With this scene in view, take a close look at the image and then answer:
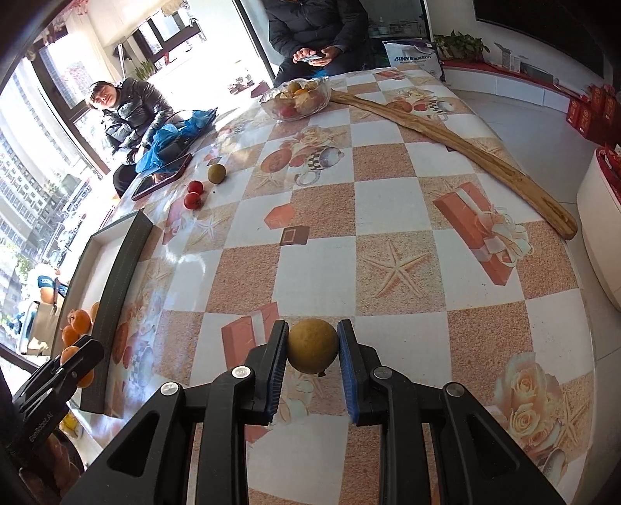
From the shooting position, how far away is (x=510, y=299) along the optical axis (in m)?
0.123

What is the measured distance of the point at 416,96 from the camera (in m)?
0.288

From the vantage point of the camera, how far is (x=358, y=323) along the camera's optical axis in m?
0.152

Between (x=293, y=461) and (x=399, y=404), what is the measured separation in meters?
0.103

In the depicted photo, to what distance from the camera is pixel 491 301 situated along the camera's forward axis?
0.422 feet

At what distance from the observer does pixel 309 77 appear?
914 millimetres

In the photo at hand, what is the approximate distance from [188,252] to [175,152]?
32.7cm

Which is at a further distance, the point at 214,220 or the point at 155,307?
the point at 214,220

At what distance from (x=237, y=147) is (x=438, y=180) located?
0.307 metres

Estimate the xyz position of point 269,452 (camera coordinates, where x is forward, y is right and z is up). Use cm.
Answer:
(11.9, -2.8, -12.1)

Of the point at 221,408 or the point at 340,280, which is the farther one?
the point at 340,280

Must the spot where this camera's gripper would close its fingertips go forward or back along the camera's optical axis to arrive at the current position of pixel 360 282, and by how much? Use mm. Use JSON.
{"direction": "forward", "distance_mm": 37}

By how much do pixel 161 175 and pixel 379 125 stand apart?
1.372ft

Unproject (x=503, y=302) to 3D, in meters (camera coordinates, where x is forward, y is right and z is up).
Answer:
(0.125, 0.130, -0.025)

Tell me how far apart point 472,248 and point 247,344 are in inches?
7.21

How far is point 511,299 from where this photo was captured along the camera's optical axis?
122 mm

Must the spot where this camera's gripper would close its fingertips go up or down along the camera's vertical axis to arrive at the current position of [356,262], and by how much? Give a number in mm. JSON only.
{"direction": "up", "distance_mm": 39}

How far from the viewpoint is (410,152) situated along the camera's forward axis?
8.79 inches

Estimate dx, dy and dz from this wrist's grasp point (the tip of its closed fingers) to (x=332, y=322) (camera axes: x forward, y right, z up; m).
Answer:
(0.028, 0.012, -0.002)

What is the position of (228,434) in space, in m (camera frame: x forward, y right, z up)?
(0.050, -0.023, -0.046)

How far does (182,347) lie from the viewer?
0.586ft

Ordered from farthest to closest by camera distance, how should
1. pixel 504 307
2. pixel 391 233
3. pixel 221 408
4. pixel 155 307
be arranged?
pixel 155 307
pixel 391 233
pixel 504 307
pixel 221 408

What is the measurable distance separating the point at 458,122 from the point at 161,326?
0.418 meters

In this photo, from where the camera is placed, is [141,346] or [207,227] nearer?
[141,346]

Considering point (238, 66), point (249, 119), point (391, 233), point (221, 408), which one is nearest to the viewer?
point (221, 408)

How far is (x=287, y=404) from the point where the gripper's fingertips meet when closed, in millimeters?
56

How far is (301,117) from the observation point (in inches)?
13.23
